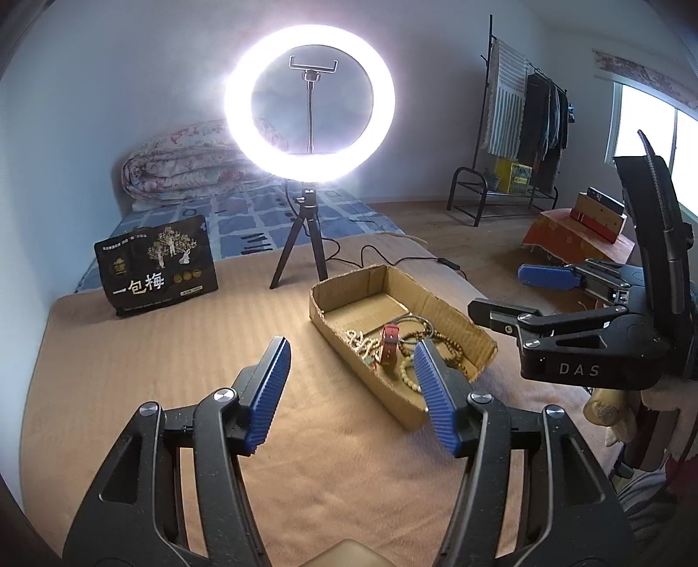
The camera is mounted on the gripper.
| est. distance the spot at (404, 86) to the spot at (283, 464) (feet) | 6.8 |
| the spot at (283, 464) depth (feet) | 0.8 |
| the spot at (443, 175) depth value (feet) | 6.8 |
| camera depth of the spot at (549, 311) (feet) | 3.3 |
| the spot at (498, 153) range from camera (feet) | 5.6 |
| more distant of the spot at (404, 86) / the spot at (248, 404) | spot at (404, 86) |
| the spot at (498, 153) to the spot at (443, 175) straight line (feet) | 1.8 |
